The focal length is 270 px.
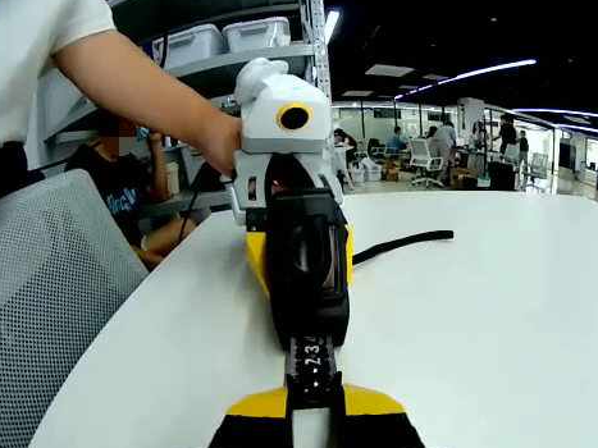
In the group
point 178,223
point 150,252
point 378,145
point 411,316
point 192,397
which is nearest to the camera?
point 192,397

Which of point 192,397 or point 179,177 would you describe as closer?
point 192,397

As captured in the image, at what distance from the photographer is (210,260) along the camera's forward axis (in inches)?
11.84

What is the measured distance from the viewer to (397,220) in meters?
0.368

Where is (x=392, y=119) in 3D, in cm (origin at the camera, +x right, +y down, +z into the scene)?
(194.9, -230.4, 531.0)

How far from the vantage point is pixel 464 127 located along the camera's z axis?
464.1 cm

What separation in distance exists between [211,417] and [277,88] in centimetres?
22.6

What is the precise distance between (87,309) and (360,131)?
5844 mm

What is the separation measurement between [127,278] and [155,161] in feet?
2.589

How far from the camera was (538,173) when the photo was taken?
3.570m

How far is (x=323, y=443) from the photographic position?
8.7cm

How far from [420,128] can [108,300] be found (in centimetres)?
595.3

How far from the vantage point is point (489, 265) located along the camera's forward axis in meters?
0.214

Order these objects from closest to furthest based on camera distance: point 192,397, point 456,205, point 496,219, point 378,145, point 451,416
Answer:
point 451,416 → point 192,397 → point 496,219 → point 456,205 → point 378,145

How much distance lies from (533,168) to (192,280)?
19.210 feet

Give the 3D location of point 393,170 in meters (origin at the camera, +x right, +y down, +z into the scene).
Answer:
(1.709, -1.009, 4.705)

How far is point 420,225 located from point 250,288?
240 mm

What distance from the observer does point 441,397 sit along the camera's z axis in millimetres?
98

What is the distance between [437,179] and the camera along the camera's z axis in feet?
13.508

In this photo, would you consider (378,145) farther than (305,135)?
Yes

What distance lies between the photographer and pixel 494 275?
0.643 feet

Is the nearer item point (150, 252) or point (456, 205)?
point (456, 205)

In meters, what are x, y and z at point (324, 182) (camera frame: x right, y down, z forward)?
(0.023, -0.038, 0.242)
